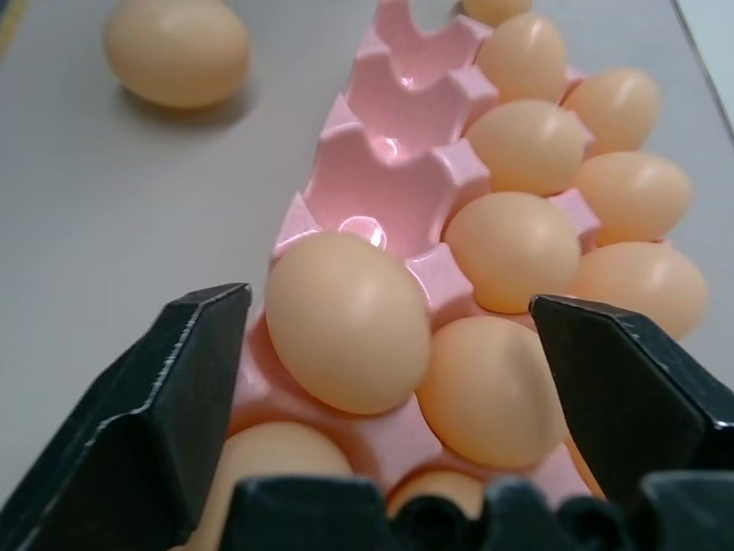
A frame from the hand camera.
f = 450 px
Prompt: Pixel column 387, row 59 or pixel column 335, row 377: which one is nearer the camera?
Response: Of pixel column 387, row 59 and pixel column 335, row 377, the shallower in depth is pixel column 335, row 377.

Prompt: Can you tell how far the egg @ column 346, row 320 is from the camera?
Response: The camera sees the egg @ column 346, row 320 at a depth of 10.1 centimeters.

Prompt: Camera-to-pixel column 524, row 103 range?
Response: The distance from the camera to pixel column 524, row 103 is 16.3 centimeters.

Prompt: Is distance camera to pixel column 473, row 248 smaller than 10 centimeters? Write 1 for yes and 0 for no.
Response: 0

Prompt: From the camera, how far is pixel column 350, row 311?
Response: The estimated depth of pixel column 350, row 311 from the camera is 10.2 centimeters.

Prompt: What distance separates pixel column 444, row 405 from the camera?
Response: Pixel column 444, row 405 has a depth from the camera of 11.2 centimeters.

